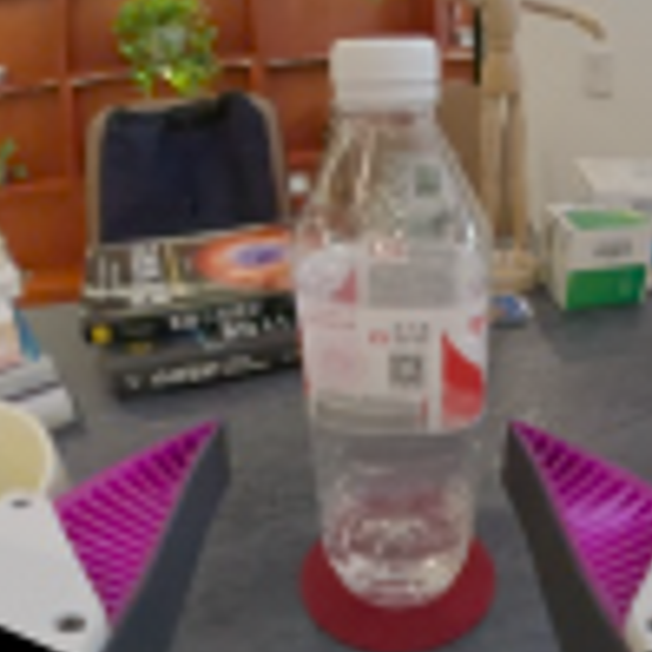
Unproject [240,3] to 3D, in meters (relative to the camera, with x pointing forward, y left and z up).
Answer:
(2.117, 0.379, 1.324)

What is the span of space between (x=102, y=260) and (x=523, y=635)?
445 mm

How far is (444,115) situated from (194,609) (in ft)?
3.538

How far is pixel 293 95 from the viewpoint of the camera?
236.6 cm

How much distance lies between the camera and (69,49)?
199.0 centimetres

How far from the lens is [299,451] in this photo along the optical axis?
13.42 inches

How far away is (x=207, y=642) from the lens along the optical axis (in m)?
0.219

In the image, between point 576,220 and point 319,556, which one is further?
point 576,220

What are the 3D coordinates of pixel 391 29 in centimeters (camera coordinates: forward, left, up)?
(235.5, -29.4, 133.2)

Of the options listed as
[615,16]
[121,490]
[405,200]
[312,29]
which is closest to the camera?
[121,490]

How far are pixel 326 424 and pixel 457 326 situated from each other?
55 millimetres

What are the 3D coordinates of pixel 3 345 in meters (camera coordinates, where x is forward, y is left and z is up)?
(0.346, 0.217, -0.024)

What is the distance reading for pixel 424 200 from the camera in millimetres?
151

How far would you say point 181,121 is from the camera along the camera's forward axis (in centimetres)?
97.1

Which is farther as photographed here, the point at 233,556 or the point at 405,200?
the point at 233,556

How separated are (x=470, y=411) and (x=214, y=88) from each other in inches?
91.07

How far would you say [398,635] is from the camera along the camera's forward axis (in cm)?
21.6

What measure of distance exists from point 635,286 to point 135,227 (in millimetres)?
809

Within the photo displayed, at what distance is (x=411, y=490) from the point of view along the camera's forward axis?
18.6 cm

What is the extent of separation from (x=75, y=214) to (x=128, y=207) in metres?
1.560

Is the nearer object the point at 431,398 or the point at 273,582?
the point at 431,398

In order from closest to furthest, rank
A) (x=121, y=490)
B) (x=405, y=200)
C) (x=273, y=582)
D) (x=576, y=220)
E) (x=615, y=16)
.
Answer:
(x=121, y=490), (x=405, y=200), (x=273, y=582), (x=576, y=220), (x=615, y=16)

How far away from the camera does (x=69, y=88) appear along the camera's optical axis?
1957mm
